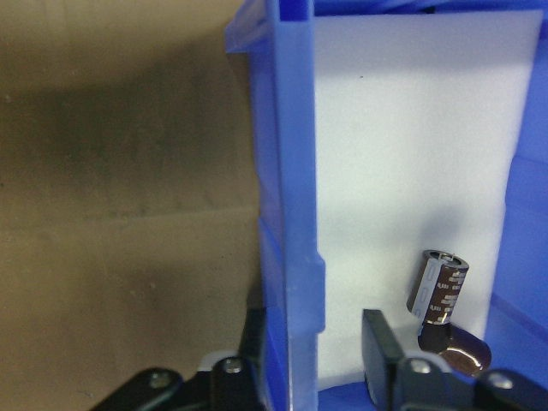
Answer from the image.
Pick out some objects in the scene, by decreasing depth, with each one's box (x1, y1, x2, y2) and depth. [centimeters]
brown cylindrical capacitor: [418, 323, 491, 375], 29.8 cm
brown cylindrical capacitor: [407, 250, 469, 325], 29.2 cm
white foam sheet: [315, 11, 542, 389], 27.3 cm

